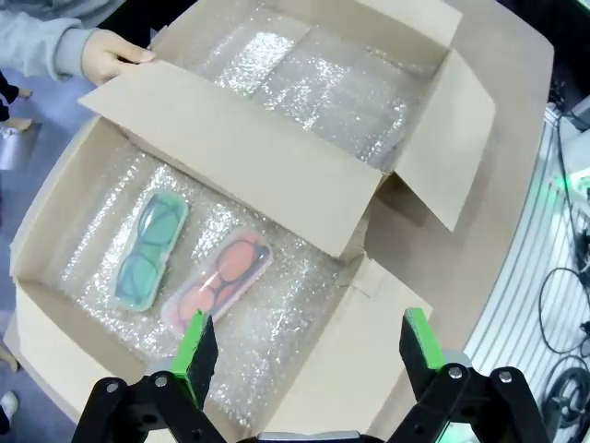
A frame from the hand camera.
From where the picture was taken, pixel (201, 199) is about 440 mm away.
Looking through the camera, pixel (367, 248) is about 437 mm away.
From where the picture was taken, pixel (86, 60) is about 336 mm away.
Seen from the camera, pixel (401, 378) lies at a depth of 399 mm.
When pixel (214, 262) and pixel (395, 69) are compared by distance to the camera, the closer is pixel (214, 262).
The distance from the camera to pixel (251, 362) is 396 mm.
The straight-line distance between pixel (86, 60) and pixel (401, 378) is 590 mm.
